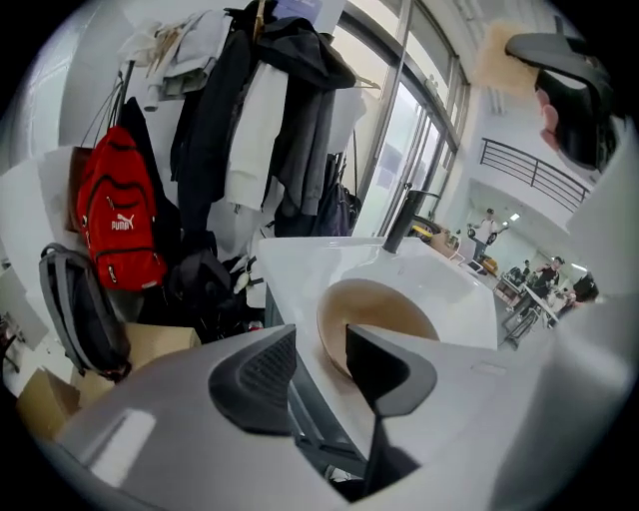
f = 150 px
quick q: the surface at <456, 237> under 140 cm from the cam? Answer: No.
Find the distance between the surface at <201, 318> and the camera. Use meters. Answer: About 0.614 m.
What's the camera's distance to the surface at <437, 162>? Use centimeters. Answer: About 209.5 cm.
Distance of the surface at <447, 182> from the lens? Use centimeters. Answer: About 266.3 cm.
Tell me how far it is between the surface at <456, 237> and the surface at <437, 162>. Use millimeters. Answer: About 1635 mm.
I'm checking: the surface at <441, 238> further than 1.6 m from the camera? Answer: Yes.
